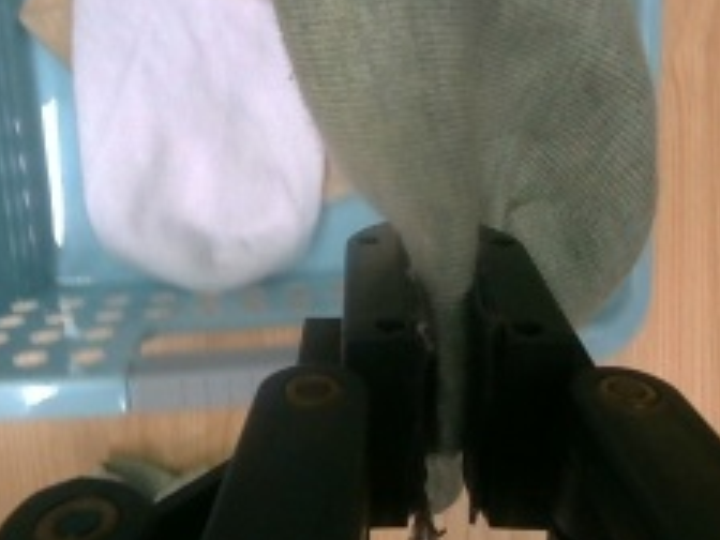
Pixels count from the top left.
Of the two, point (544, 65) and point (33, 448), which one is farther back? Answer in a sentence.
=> Of point (544, 65) and point (33, 448), the one farther from the camera is point (33, 448).
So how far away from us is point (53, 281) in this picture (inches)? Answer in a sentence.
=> Point (53, 281) has a depth from the camera of 9.9 inches.
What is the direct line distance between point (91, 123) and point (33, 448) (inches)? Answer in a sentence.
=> Point (33, 448) lies at a distance from point (91, 123) of about 5.0 inches.
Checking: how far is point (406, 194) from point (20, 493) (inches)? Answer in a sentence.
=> In the real scene, point (406, 194) and point (20, 493) are separated by 9.8 inches, point to point.
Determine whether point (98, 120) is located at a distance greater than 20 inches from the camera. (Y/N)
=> N
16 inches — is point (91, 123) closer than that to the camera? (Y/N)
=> Y
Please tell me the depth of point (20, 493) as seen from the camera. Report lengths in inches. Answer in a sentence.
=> From the look of it, point (20, 493) is 10.5 inches from the camera.
